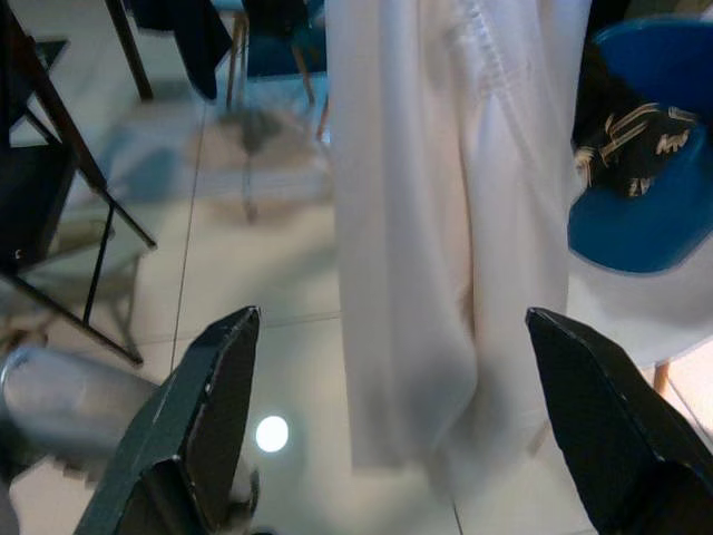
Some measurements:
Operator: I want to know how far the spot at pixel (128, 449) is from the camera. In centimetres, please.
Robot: approx. 6.4 cm
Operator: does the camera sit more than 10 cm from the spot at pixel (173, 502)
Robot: nope
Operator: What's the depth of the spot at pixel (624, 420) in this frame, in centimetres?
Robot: approx. 7.2 cm
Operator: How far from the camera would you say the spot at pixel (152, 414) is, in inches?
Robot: approx. 2.8 in
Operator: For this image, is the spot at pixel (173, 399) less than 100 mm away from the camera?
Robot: yep
